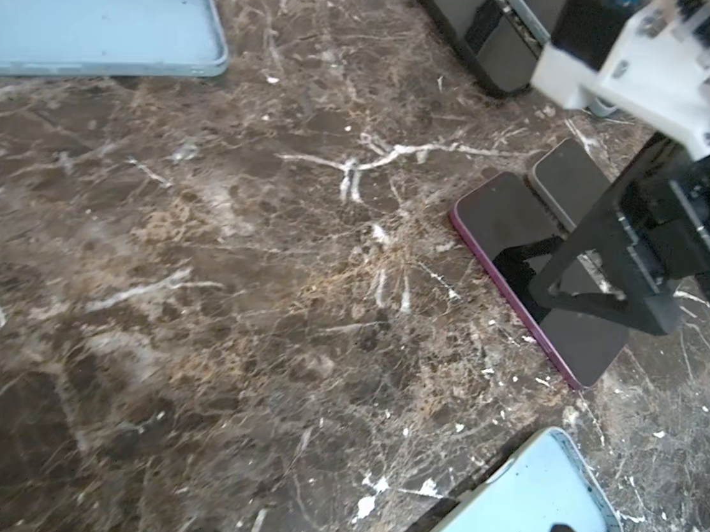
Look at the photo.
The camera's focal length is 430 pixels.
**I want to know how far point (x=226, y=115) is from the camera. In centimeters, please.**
27.7

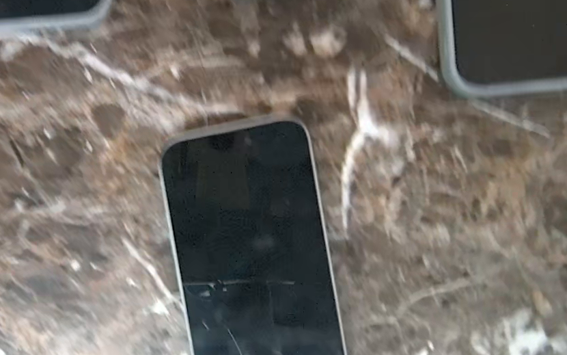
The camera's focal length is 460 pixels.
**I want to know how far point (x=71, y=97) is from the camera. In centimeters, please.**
20.8

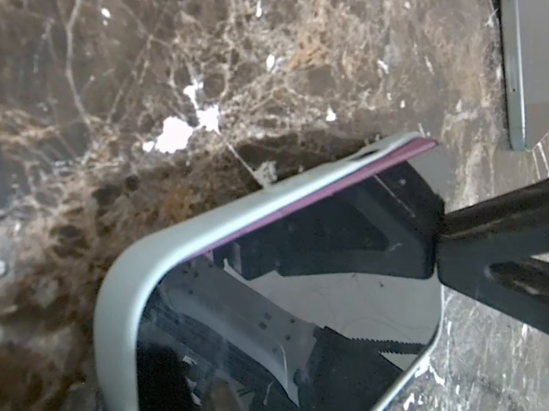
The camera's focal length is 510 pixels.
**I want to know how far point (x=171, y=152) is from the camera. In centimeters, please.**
11.2

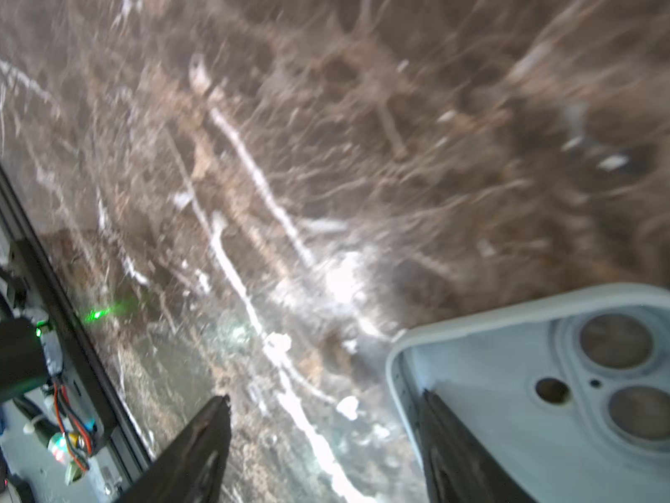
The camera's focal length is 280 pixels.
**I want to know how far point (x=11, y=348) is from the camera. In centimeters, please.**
21.1

